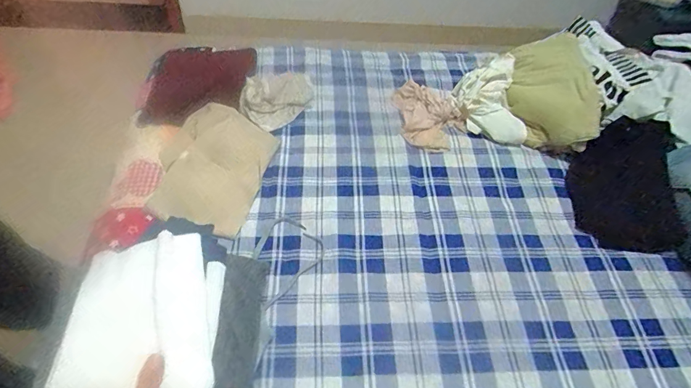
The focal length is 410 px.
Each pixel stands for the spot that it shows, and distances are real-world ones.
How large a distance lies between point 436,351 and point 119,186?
0.625 m

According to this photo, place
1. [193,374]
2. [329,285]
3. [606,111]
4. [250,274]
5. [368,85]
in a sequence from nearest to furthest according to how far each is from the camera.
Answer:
[193,374], [250,274], [329,285], [606,111], [368,85]

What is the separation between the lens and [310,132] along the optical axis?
2.865 ft

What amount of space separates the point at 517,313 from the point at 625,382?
17.0cm

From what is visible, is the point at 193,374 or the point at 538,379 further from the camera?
the point at 538,379

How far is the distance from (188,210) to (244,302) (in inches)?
9.93

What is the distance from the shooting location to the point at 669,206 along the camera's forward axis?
0.738 metres

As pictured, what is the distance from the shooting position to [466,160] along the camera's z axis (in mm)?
851

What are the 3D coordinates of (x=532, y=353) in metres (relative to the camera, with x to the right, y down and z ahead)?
(0.280, 0.239, 0.616)

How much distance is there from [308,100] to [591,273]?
2.146ft

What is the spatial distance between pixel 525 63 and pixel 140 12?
1984 millimetres

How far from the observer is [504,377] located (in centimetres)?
59.8

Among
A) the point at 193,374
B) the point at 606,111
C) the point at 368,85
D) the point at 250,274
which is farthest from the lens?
the point at 368,85

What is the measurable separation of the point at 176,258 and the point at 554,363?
566 mm

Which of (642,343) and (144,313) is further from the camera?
(642,343)

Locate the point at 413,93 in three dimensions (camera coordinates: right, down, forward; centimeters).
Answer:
(15.6, -23.1, 94.1)

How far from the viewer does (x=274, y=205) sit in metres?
0.756

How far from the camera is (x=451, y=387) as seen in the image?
0.588 meters

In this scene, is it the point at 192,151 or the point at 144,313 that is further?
the point at 192,151

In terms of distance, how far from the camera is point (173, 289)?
517 mm

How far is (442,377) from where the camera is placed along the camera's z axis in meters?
0.594

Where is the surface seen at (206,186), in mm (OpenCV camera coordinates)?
(-259, -13, 768)

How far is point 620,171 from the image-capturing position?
785mm
